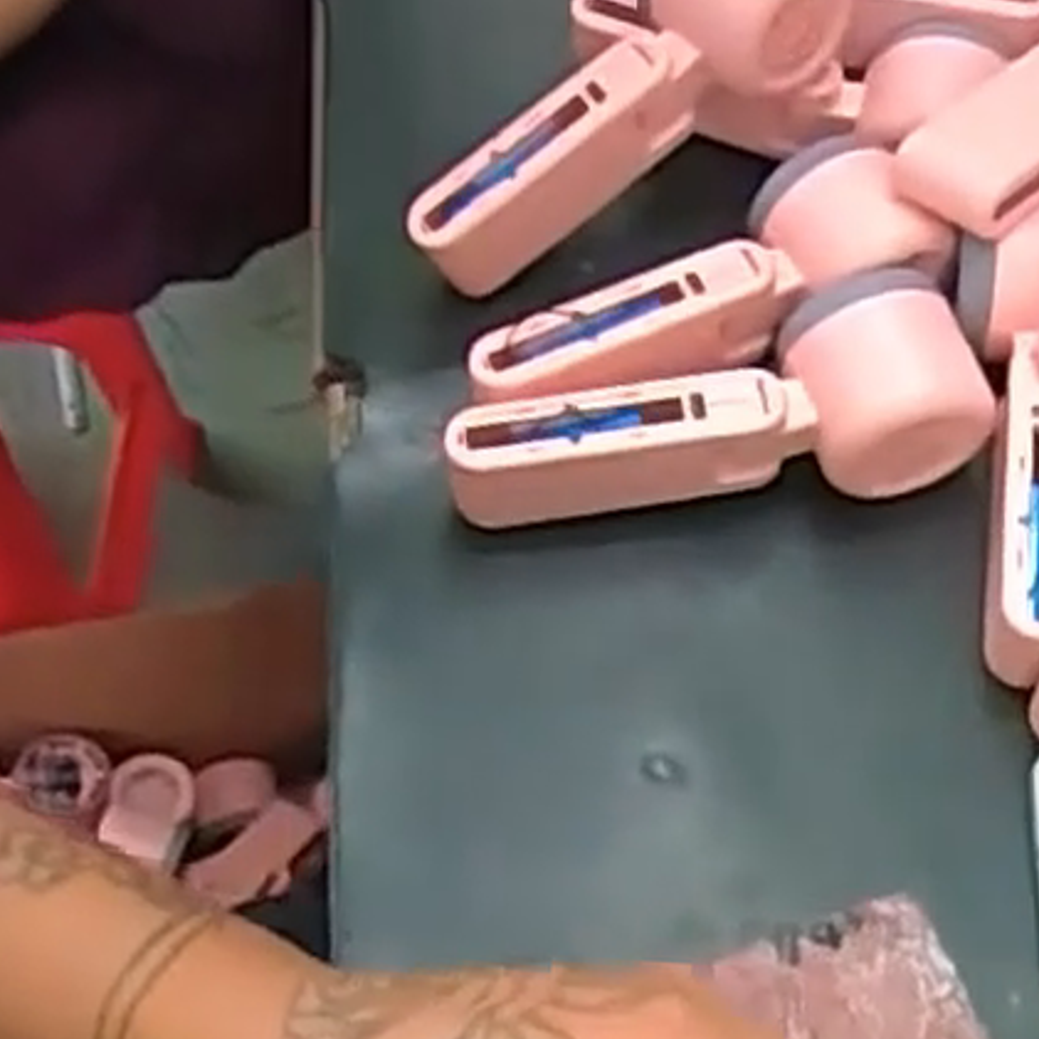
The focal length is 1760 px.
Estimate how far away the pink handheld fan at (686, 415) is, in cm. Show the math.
Opposite edges: (462, 519), (972, 355)
True size ≈ 16.9 cm
Size in the image = √((972 − 462)² + (519 − 355)²) = 536 px
Distance = focal length × true size / size in the image = 1760 × 16.9 / 536 = 55.5 cm
